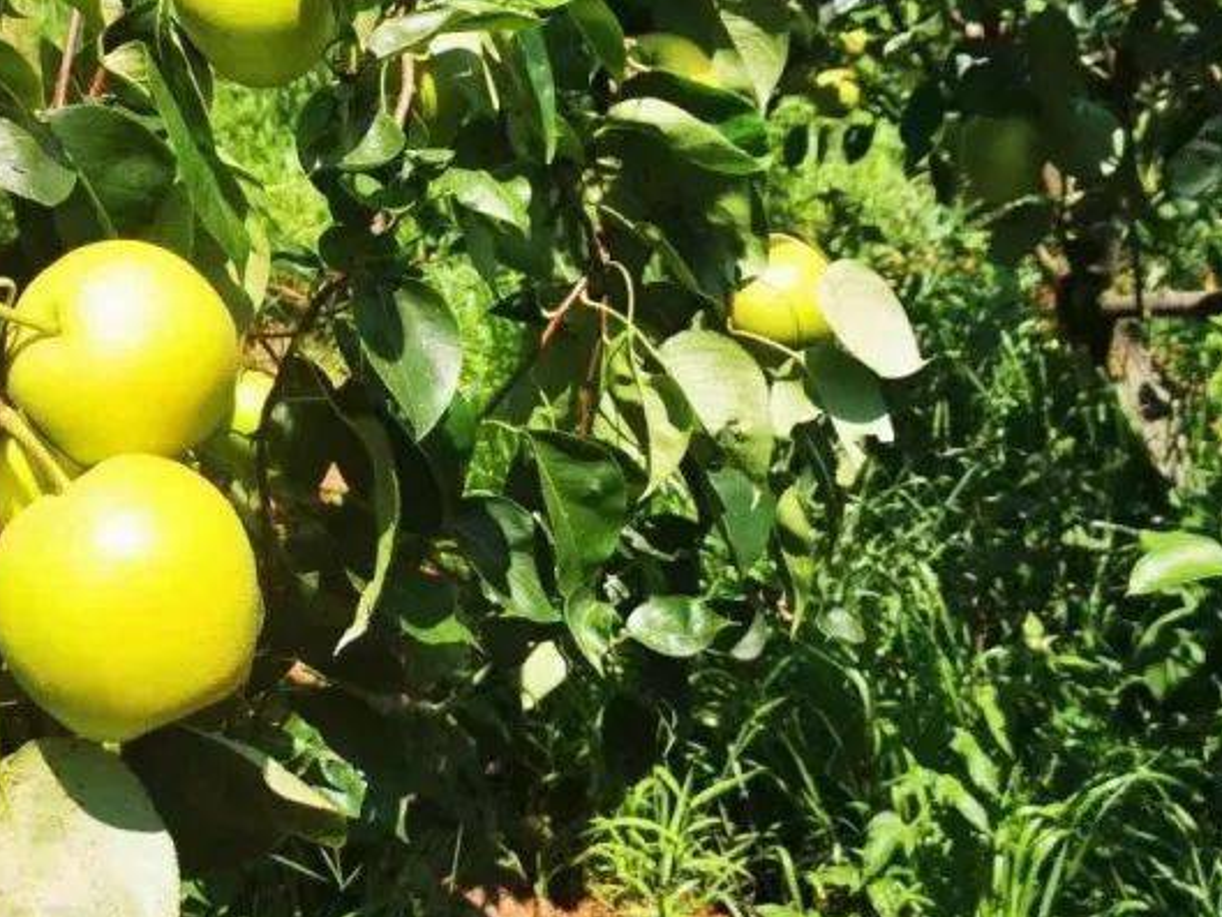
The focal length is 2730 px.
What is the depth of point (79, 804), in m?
0.87
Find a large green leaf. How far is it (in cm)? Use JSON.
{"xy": [75, 913], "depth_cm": 84.4}
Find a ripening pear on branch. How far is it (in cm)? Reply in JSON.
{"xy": [128, 599], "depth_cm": 82.4}
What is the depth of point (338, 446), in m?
1.10
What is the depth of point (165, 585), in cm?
82.8
